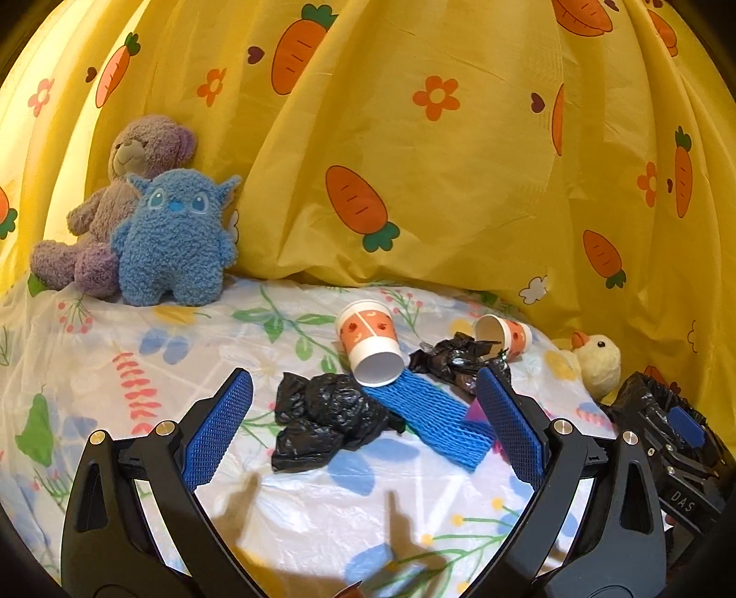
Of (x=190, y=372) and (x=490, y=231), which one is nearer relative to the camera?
(x=190, y=372)

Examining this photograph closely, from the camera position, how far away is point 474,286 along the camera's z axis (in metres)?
0.48

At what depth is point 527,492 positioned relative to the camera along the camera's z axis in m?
0.18

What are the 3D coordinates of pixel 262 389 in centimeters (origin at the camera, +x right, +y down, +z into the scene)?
(-10.2, 9.6, 25.6)

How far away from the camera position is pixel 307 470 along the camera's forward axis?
18.7 cm

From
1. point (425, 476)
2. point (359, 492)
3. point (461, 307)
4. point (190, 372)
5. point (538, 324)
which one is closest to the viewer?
point (359, 492)

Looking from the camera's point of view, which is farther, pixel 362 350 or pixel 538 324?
pixel 538 324

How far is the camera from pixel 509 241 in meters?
0.40

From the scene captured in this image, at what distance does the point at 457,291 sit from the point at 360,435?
1.217ft

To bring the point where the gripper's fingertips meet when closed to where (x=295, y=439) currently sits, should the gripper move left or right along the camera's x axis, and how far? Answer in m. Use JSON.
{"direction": "left", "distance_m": 0.052}

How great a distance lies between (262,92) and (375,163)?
0.741ft

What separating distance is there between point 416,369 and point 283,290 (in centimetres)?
23.1

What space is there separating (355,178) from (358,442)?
390 mm

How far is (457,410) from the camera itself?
273 millimetres

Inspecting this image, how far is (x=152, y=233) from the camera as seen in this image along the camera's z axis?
289mm

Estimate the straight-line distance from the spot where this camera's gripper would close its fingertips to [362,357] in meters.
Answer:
0.14

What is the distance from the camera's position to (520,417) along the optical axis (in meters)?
0.07

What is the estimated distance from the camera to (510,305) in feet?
1.69

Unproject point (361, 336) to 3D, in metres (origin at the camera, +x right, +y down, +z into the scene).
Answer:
(-0.003, 0.045, 0.290)

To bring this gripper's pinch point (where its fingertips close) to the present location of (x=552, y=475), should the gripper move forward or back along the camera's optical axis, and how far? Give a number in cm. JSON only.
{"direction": "back", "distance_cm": 8.4}

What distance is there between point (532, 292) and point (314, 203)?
16.36 inches

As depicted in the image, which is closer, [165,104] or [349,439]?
[349,439]

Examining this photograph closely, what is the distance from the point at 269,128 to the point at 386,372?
1.325 feet

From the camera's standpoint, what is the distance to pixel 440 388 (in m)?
0.32

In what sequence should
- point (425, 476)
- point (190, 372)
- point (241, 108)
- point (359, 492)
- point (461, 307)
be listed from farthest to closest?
1. point (461, 307)
2. point (241, 108)
3. point (190, 372)
4. point (425, 476)
5. point (359, 492)

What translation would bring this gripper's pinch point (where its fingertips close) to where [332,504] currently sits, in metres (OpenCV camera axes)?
(-0.023, 0.122, 0.033)

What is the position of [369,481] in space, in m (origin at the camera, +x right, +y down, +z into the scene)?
(0.004, 0.151, 0.189)
